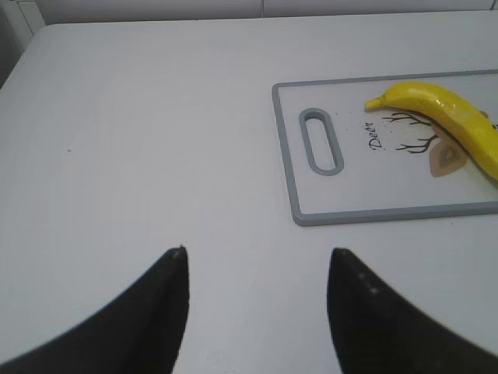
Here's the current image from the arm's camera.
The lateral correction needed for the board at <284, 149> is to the right.
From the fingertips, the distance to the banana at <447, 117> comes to 412 mm.
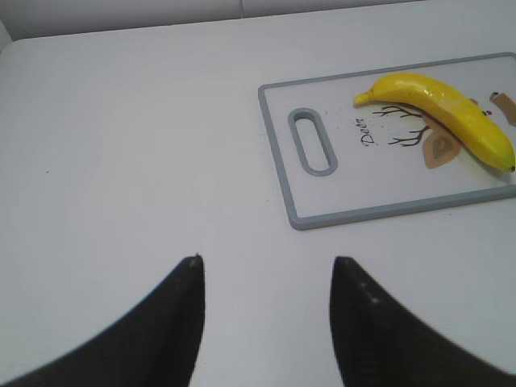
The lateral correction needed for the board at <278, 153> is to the right.
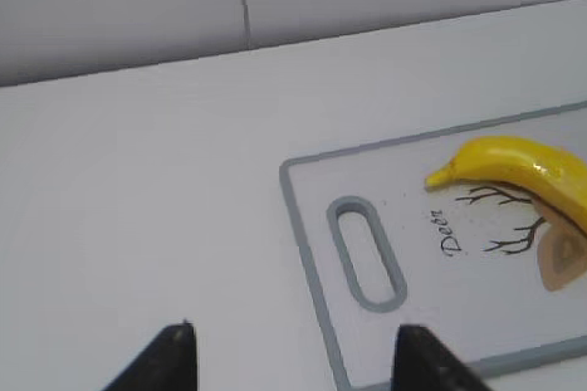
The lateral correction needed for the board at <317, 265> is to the right.
